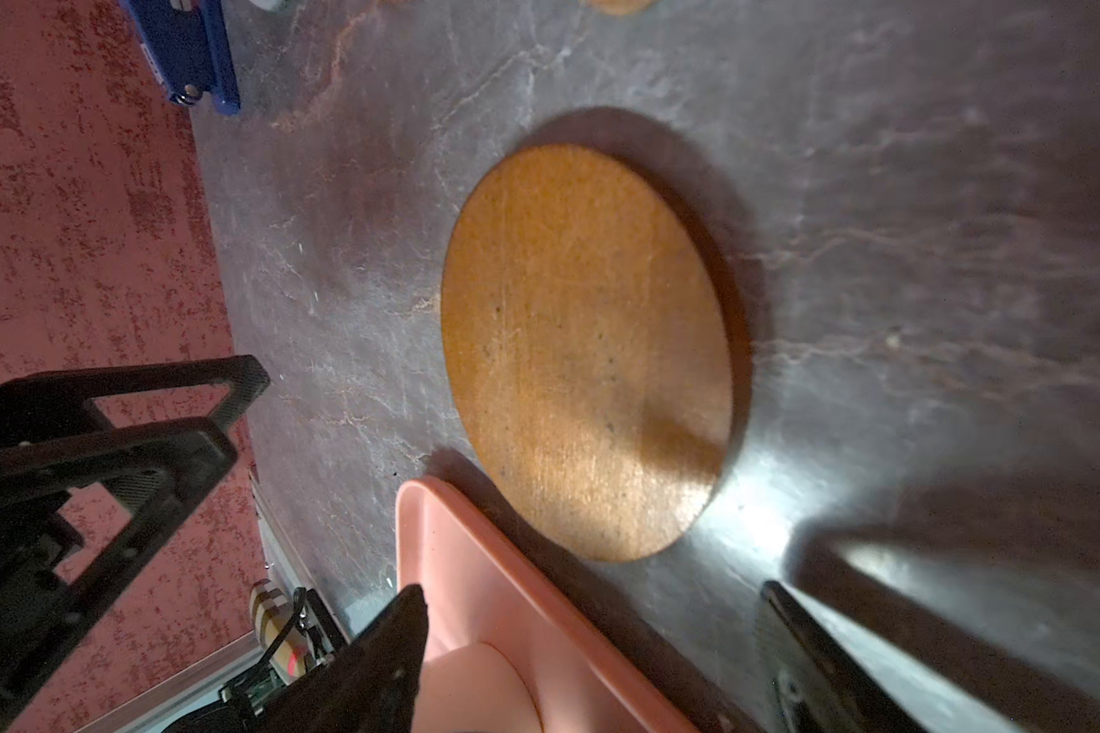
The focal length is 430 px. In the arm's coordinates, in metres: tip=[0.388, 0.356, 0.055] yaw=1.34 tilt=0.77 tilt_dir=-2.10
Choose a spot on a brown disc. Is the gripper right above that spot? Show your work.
Brown disc: at (581, 320)
Spot straight below the gripper: (648, 551)
Offset right in the picture ≈ -0.021 m
Offset up in the picture ≈ 0.056 m
Picture right, in the arm's axes = (cos(yaw), sin(yaw)) = (cos(1.34), sin(1.34)) = (0.229, 0.973)
Picture up, in the arm's axes = (-sin(yaw), cos(yaw)) = (-0.973, 0.229)
Move = offset right × picture right + offset up × picture up = -0.021 × (0.229, 0.973) + 0.056 × (-0.973, 0.229) = (-0.059, -0.008) m
Target = tip + move = (0.388, 0.356) + (-0.059, -0.008) = (0.329, 0.348) m
Length of the move = √((-0.059)² + (-0.008)²) = 0.060 m
Lined up (within 0.02 m)? 0.060 ≥ 0.02, so no
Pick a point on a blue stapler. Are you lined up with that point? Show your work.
Blue stapler: at (185, 43)
Spot straight below the gripper: (648, 551)
Offset right in the picture ≈ -0.326 m
Offset up in the picture ≈ 0.185 m
Picture right, in the arm's axes = (cos(yaw), sin(yaw)) = (cos(1.34), sin(1.34)) = (0.229, 0.973)
Picture up, in the arm's axes = (-sin(yaw), cos(yaw)) = (-0.973, 0.229)
Move = offset right × picture right + offset up × picture up = -0.326 × (0.229, 0.973) + 0.185 × (-0.973, 0.229) = (-0.255, -0.275) m
Target = tip + move = (0.388, 0.356) + (-0.255, -0.275) = (0.133, 0.081) m
Length of the move = √((-0.255)² + (-0.275)²) = 0.375 m
Lined up (within 0.02 m)? 0.375 ≥ 0.02, so no
